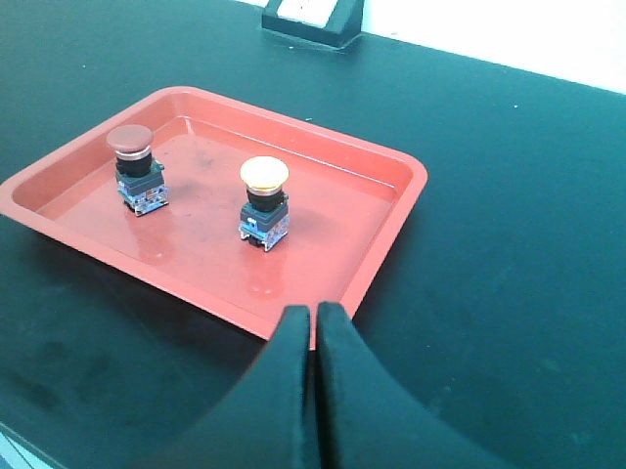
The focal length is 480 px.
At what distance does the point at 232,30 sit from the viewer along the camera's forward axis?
0.797 metres

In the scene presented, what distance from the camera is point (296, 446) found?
0.063 m

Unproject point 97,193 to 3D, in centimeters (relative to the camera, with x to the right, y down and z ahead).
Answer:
(-20.7, -2.7, 47.2)

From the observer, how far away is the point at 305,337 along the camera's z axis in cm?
10.2

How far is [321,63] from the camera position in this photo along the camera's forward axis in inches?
28.69

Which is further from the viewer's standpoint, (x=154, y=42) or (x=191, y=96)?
(x=154, y=42)

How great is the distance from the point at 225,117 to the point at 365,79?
0.771 ft

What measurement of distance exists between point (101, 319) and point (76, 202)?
145 mm

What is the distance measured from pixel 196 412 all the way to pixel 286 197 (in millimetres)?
178

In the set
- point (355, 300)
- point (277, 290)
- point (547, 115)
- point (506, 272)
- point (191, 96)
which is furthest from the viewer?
point (547, 115)

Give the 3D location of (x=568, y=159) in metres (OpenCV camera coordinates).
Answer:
(0.295, -0.072, 0.570)

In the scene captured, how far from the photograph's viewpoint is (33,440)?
305 millimetres

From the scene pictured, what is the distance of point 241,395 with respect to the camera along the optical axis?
0.079m

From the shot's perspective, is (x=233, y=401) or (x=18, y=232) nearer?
(x=233, y=401)

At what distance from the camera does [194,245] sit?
42.8 cm

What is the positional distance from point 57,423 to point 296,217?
248 millimetres

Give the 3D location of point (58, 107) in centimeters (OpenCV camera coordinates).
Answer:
(-30.6, -13.8, 59.3)

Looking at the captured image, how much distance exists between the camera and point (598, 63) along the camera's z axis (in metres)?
0.698

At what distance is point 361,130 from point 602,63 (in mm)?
380

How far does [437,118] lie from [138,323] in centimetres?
43.9

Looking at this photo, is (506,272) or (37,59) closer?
(506,272)

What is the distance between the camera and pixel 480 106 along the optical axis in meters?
0.652

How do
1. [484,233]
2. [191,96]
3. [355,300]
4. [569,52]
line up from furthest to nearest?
[569,52]
[191,96]
[484,233]
[355,300]
